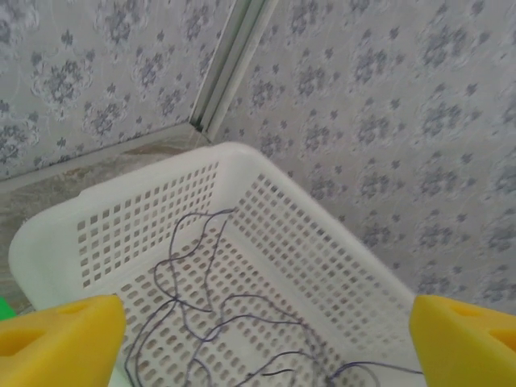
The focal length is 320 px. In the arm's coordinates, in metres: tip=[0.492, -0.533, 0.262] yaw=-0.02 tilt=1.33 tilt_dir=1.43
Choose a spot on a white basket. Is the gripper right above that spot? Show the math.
White basket: pixel (243, 157)
Where the gripper would land: below the picture
Error right in the picture ~ 0.031 m
Error up in the picture ~ 0.262 m
Picture right, in the arm's axes = (cos(yaw), sin(yaw)) = (cos(-0.02), sin(-0.02)) = (1.000, -0.020)
Picture up, in the arm's axes = (-sin(yaw), cos(yaw)) = (0.020, 1.000)
Move = error right * picture right + error up * picture up = 0.031 * (1.000, -0.020) + 0.262 * (0.020, 1.000) = (0.036, 0.261) m
Goal = tip + move = (0.492, -0.533) + (0.036, 0.261) = (0.528, -0.272) m
Length of the move = sqrt(0.036**2 + 0.261**2) = 0.263 m
Lined up (within 0.02 m)? 0.263 >= 0.02, so no
